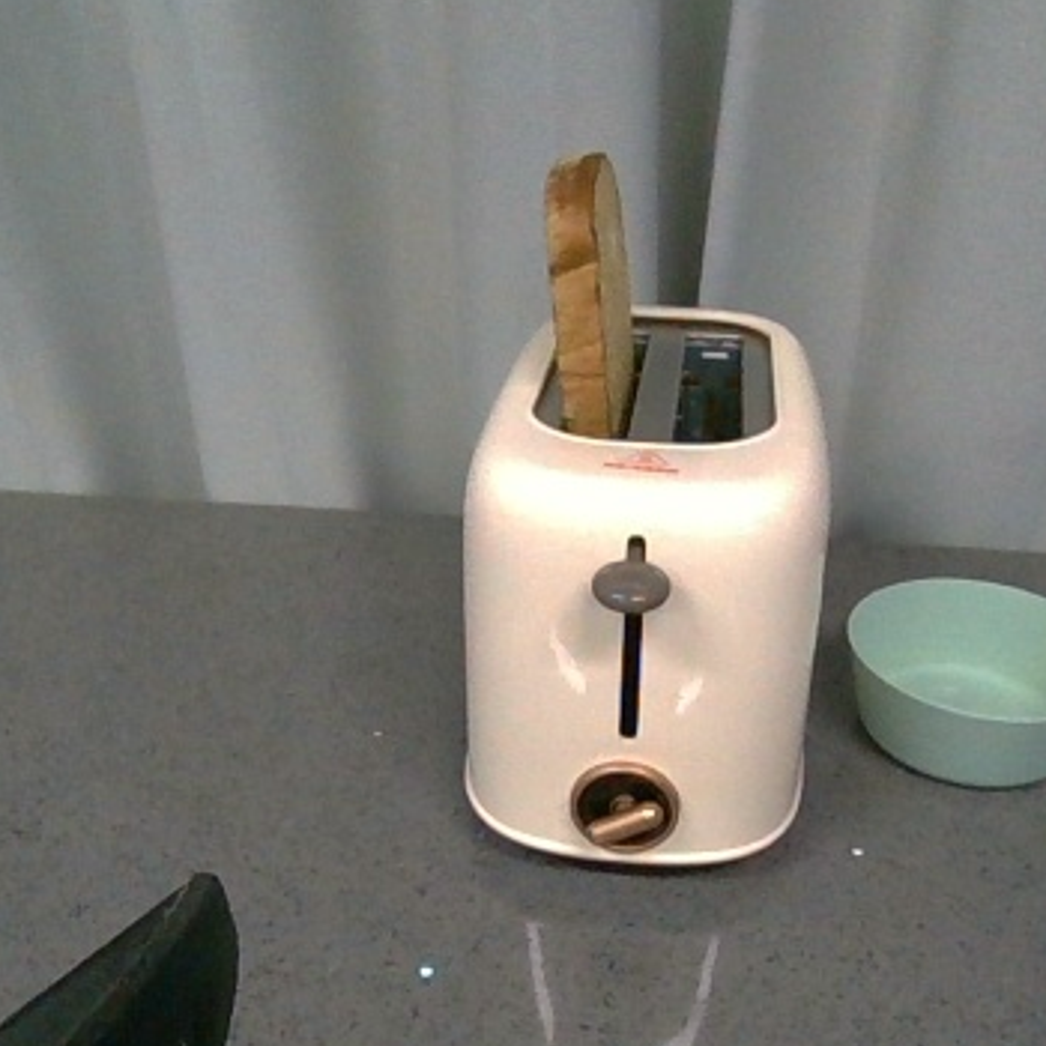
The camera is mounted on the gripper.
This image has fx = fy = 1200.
The width of the cream plastic two-slot toaster near x=638, y=566 is 4.7 in.
